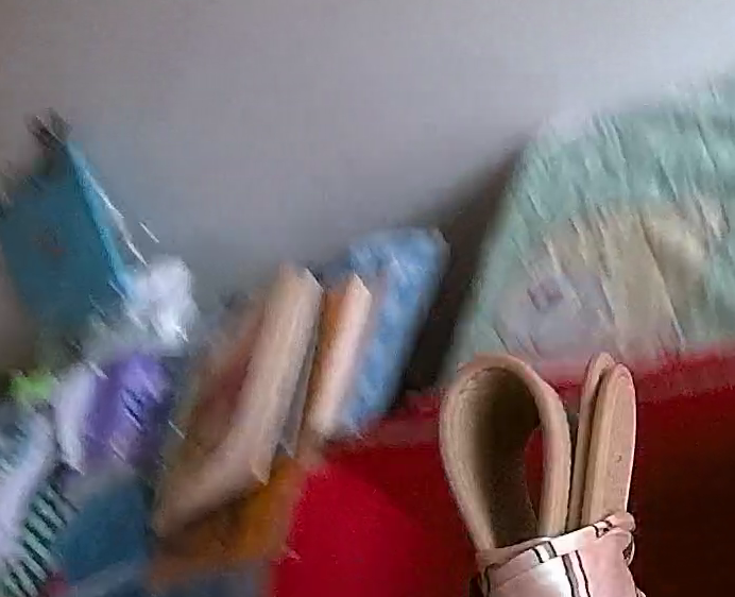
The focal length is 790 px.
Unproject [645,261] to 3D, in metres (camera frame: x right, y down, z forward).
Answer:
(0.162, -0.024, 0.448)

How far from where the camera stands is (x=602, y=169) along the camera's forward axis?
0.515 m

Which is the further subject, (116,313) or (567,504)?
(116,313)

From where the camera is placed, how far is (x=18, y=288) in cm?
86.5

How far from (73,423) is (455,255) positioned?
0.385 metres

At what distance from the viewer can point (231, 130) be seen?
675 millimetres

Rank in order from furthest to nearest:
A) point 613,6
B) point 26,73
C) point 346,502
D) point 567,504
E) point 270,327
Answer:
1. point 26,73
2. point 270,327
3. point 613,6
4. point 346,502
5. point 567,504

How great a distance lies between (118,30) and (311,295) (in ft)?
0.974

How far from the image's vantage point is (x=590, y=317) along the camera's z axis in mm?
449

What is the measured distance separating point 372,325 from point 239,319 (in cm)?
12.7

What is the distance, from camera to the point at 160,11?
61.8 centimetres

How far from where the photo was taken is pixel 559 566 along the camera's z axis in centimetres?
10.5

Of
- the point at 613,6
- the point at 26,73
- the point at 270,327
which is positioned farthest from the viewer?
the point at 26,73

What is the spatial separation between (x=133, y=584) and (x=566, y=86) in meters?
0.488

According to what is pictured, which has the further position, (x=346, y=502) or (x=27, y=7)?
(x=27, y=7)

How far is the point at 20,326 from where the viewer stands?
950 millimetres

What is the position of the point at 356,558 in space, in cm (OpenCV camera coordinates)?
(-0.6, 9.8, 29.2)

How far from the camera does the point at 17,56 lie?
2.297 ft

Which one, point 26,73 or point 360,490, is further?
point 26,73

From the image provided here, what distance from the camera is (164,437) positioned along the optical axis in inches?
26.66

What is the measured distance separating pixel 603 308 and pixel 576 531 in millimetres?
355

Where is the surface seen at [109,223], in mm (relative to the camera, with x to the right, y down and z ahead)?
(-254, -78, 747)

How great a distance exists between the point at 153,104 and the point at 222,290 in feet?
0.681
